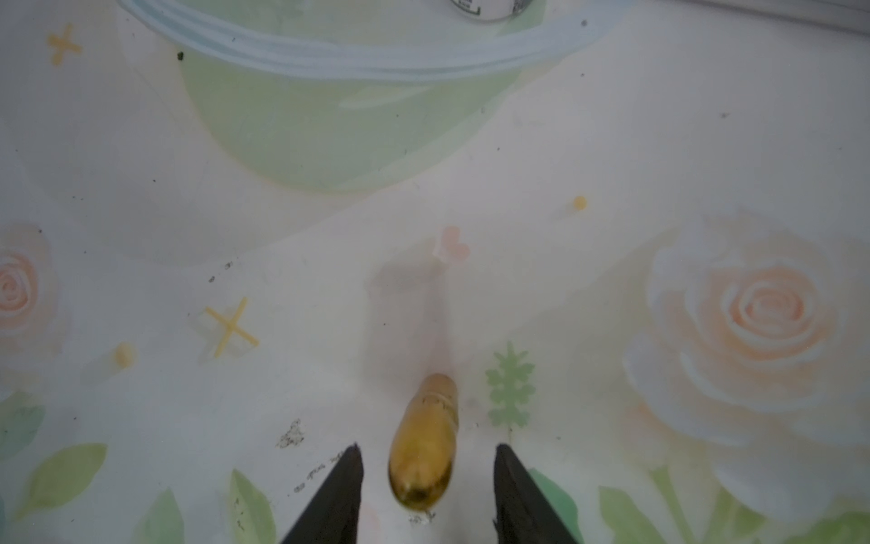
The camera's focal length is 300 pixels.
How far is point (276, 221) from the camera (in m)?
0.158
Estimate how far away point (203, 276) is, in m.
0.161
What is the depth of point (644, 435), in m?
0.132
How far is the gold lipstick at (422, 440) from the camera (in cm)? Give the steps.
True size ≈ 1.9 cm
Edges: (395, 434), (456, 448)
Size in pixels = √((456 − 395)² + (448 − 434)²) = 63 px
Distance from the camera = focal length × true size / size in pixels = 300 × 1.9 / 63 = 9.0 cm
